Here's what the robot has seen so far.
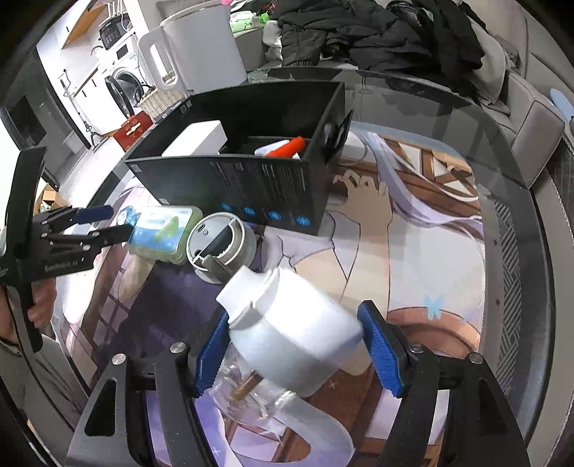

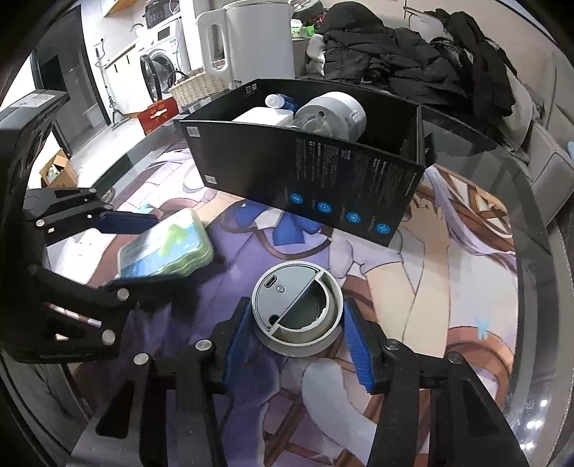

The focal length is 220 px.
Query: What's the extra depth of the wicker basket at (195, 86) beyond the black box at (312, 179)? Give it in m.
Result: Approximately 0.601 meters
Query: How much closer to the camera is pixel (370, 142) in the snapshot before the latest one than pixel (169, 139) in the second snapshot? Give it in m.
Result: 0.059 meters
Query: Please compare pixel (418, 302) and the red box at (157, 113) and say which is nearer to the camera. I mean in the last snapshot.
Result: Pixel (418, 302)
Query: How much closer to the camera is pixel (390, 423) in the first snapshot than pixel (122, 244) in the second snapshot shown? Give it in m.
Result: 0.062 meters
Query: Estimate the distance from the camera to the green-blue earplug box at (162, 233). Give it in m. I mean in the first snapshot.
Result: Approximately 0.163 meters
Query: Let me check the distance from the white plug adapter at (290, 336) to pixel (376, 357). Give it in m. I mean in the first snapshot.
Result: Approximately 0.038 meters
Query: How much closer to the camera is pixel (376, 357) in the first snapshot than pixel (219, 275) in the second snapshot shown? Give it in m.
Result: 0.061 meters
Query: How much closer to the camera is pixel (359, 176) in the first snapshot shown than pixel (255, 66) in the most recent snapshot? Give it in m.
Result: 0.127 meters
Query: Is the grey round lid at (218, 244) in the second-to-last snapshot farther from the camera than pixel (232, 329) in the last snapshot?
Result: Yes
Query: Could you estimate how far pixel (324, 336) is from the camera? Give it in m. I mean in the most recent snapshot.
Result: Approximately 0.103 meters
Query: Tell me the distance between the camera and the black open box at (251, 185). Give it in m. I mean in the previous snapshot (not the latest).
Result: Approximately 0.131 meters
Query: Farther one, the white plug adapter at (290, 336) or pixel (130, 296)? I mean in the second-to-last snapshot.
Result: Pixel (130, 296)
